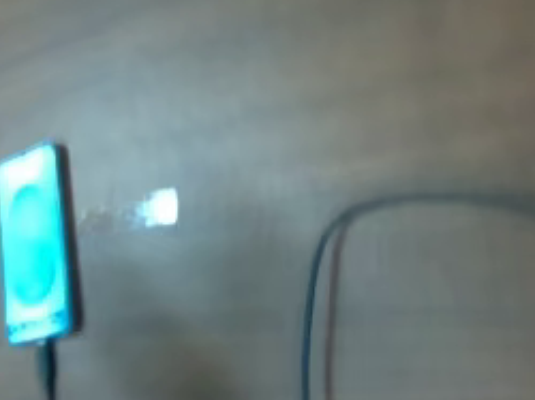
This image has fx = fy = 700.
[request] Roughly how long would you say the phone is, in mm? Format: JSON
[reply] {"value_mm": 145}
